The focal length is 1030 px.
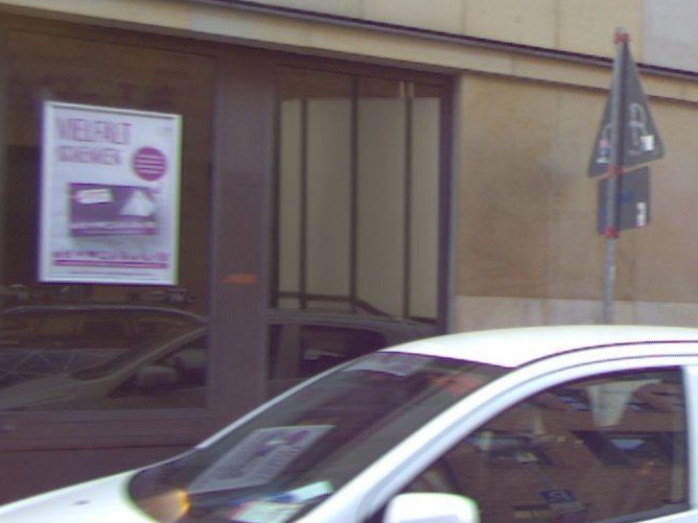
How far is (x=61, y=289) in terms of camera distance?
5.72m

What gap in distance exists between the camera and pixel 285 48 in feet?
19.6

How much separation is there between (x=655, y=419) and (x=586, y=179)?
3.42 meters

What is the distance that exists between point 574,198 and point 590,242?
28 cm

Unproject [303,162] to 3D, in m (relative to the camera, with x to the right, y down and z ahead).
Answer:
(-0.23, -0.54, 6.04)

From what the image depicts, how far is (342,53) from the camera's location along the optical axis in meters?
6.08

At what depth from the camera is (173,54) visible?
19.6 ft

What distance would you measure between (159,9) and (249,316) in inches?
62.5

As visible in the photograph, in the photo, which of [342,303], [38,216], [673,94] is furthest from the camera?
[673,94]

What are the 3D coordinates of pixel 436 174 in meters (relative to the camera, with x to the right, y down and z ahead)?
(0.52, -0.50, 6.22)

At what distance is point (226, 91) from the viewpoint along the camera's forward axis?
19.3 feet

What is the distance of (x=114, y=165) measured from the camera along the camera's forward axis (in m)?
5.76

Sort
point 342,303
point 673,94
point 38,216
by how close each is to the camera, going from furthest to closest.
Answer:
point 673,94
point 342,303
point 38,216

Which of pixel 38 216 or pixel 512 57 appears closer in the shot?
pixel 38 216

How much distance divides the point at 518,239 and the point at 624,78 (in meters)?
1.12

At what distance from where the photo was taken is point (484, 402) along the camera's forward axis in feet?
8.72

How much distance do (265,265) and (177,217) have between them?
1.71 feet

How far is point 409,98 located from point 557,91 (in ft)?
2.99

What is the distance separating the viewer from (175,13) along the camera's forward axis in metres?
5.69

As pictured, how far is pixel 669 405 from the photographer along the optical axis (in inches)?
120

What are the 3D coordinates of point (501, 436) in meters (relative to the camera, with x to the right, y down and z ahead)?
(0.59, 0.67, 4.04)

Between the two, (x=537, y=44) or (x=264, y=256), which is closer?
(x=264, y=256)

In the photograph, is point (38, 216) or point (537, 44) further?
point (537, 44)
